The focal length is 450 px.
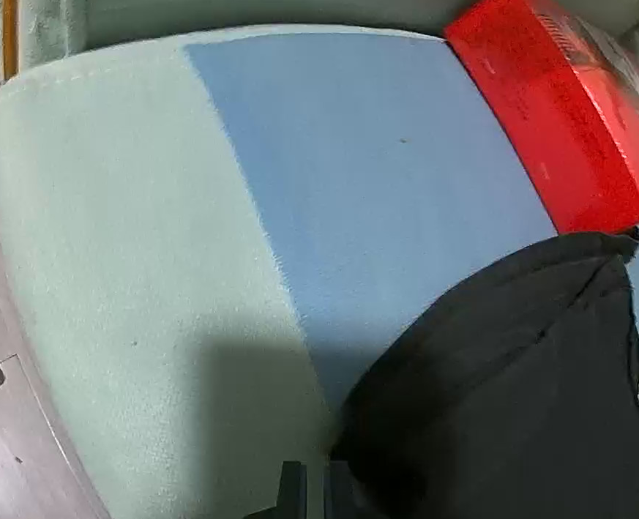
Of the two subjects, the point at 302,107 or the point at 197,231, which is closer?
the point at 197,231

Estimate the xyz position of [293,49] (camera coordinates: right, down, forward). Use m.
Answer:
(-0.012, -0.104, 0.205)

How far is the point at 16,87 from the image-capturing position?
130 millimetres

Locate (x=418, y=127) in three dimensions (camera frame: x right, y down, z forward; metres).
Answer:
(0.051, -0.071, 0.229)

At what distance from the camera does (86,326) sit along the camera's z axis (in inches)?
4.71

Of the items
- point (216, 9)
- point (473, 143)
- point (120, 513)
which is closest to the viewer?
point (120, 513)

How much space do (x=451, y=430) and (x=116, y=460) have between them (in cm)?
11.6

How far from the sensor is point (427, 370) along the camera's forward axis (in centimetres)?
16.1

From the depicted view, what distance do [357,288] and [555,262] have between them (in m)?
0.130

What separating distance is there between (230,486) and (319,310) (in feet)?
0.216

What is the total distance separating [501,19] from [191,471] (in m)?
0.304

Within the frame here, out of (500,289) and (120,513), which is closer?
(120,513)

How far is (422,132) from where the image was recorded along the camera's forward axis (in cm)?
22.9

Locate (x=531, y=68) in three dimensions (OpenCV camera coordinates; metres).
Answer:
(0.132, -0.129, 0.252)

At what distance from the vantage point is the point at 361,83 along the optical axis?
0.721 feet

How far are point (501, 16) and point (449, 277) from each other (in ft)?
0.627

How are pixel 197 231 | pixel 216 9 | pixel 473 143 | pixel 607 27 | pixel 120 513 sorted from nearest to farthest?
pixel 120 513 < pixel 197 231 < pixel 216 9 < pixel 473 143 < pixel 607 27

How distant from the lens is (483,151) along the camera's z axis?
25.5 centimetres

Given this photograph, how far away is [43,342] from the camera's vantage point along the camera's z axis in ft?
0.370

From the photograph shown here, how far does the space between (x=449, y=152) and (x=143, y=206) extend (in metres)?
0.162

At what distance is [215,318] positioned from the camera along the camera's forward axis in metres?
0.138

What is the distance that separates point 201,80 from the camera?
16.9cm

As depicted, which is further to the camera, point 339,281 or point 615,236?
point 615,236
